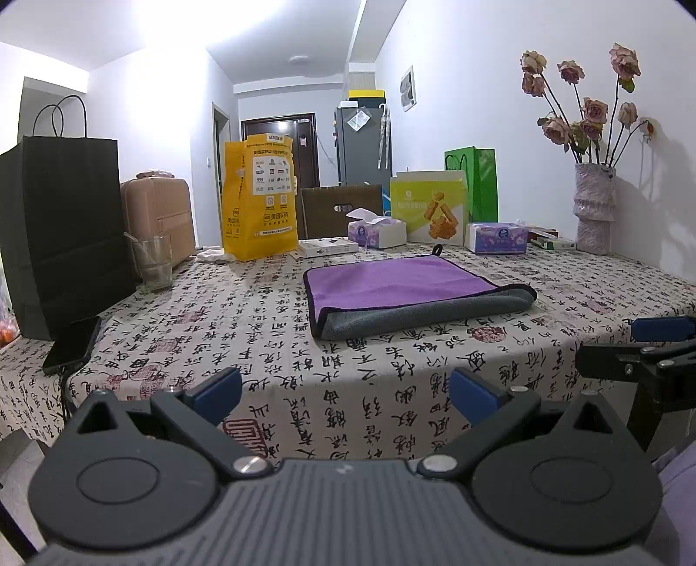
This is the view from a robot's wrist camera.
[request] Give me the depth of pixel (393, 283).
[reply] 20.2 inches
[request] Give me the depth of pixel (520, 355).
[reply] 11.4 inches
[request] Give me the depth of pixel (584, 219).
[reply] 27.1 inches
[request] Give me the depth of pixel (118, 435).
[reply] 2.3 inches
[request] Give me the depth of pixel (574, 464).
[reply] 1.9 inches
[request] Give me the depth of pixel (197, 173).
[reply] 113.7 inches
